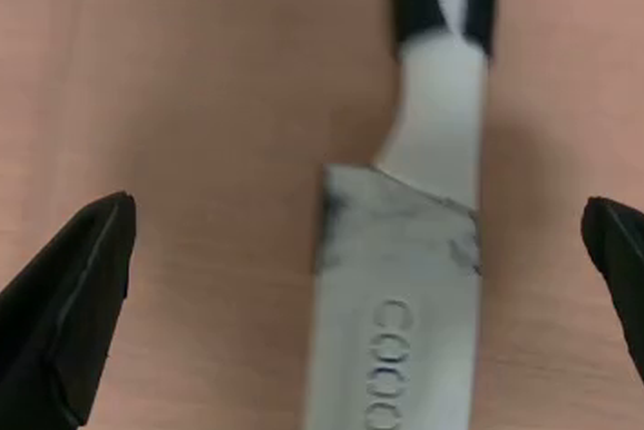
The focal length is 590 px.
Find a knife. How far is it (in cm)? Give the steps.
Location: (398, 256)
Edges: (323, 215), (477, 227)
Size in pixels = sqrt((477 - 323)^2 + (227 - 215)^2) = 154 px
Physical size ≈ 4.6 cm
Distance from the camera = focal length * physical size / size in pixels = 590 * 4.6 / 154 = 17.6 cm
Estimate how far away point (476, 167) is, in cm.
18.0
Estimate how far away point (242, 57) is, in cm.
19.0
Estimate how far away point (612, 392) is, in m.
0.173
